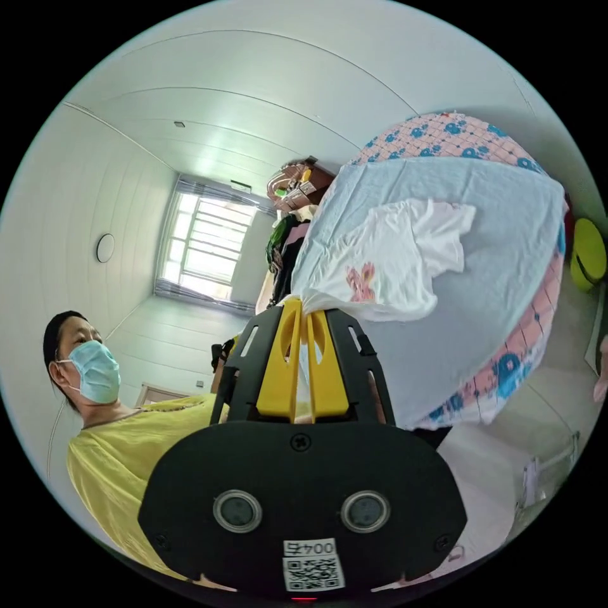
**Of pixel (322, 178) and pixel (221, 284), which sits deeper in the scene?**
pixel (221, 284)

**From the camera, how far is pixel (192, 231)? In feet, please.**
9.2 ft

**depth from camera for pixel (224, 230)
In feet, please.**
9.8 ft

**I want to know how far pixel (448, 393) is from the camera. In feet, please.**
0.8 ft

**depth of pixel (156, 369)
In feet, please.**
5.7 ft

